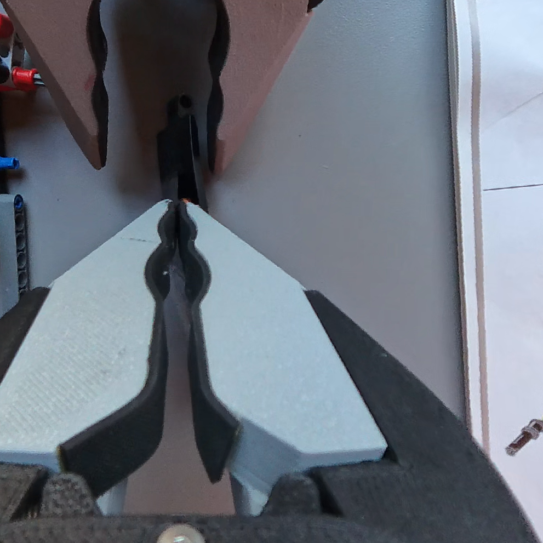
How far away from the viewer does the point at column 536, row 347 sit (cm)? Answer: The camera is separated from the point at column 536, row 347 by 17.1 centimeters.
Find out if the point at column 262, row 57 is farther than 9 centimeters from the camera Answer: Yes.
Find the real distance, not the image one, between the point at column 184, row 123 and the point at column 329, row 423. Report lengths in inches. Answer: Taking depth into account, the point at column 184, row 123 and the point at column 329, row 423 are 4.5 inches apart.
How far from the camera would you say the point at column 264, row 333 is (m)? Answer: The point at column 264, row 333 has a depth from the camera of 0.087 meters.
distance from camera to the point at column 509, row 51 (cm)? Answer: In camera coordinates, the point at column 509, row 51 has a depth of 15.1 centimeters.
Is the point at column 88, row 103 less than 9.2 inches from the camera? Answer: Yes.
